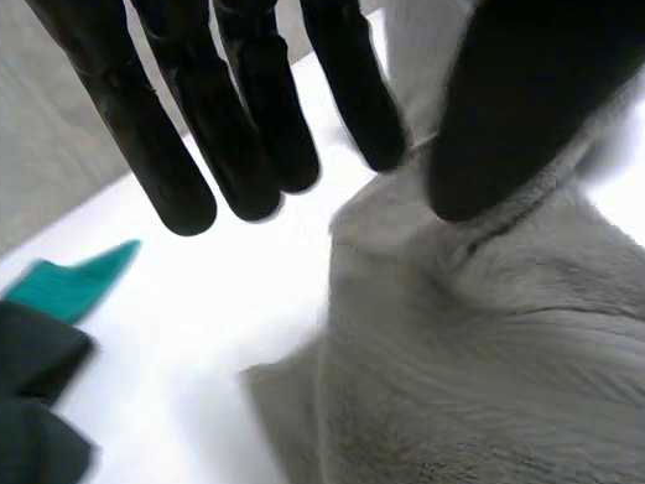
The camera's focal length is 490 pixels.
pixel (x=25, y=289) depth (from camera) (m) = 0.40
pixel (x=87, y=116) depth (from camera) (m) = 0.70
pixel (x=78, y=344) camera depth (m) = 0.32
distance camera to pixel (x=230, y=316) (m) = 0.30
